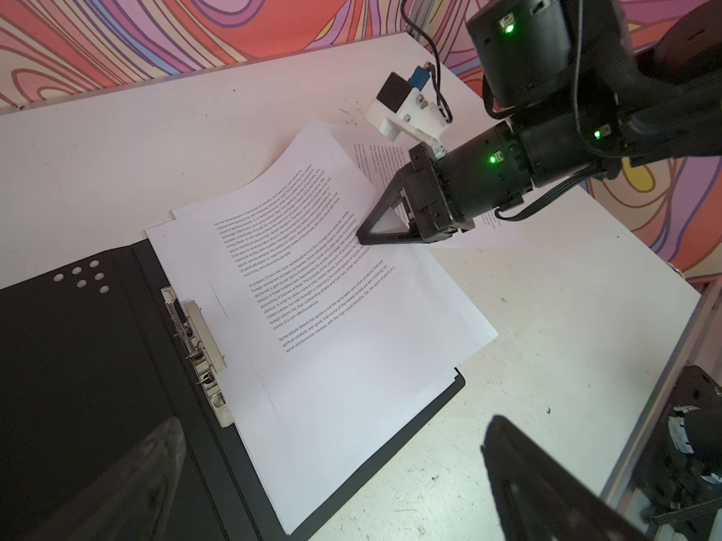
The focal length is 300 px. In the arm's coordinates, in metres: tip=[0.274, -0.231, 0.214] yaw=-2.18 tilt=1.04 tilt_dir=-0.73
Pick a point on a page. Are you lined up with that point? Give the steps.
Page: at (299, 478)
Spot straight below the gripper: (281, 458)
Offset right in the image ~ 0.016 m
Offset up in the image ~ -0.013 m
Image right, in the arm's axes = (cos(yaw), sin(yaw)) = (cos(-2.18), sin(-2.18)) = (-0.572, -0.820)
Image up, in the arm's axes = (-sin(yaw), cos(yaw)) = (0.820, -0.572)
Move = offset right * image right + offset up * image up = 0.016 * (-0.572, -0.820) + (-0.013) * (0.820, -0.572) = (-0.020, -0.006) m
Goal = tip + move = (0.274, -0.231) + (-0.020, -0.006) = (0.254, -0.237) m
Distance to move = sqrt((-0.020)**2 + (-0.006)**2) = 0.021 m
Lined up (within 0.02 m)? 0.021 >= 0.02, so no
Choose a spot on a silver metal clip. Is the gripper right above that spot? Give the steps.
Silver metal clip: at (206, 359)
Spot straight below the gripper: (281, 458)
Offset right in the image ~ -0.075 m
Offset up in the image ~ 0.074 m
Image right, in the arm's axes = (cos(yaw), sin(yaw)) = (cos(-2.18), sin(-2.18)) = (-0.572, -0.820)
Image up, in the arm's axes = (-sin(yaw), cos(yaw)) = (0.820, -0.572)
Move = offset right * image right + offset up * image up = -0.075 * (-0.572, -0.820) + 0.074 * (0.820, -0.572) = (0.104, 0.019) m
Goal = tip + move = (0.274, -0.231) + (0.104, 0.019) = (0.378, -0.212) m
Distance to move = sqrt(0.104**2 + 0.019**2) = 0.106 m
Lined up (within 0.02 m)? 0.106 >= 0.02, so no
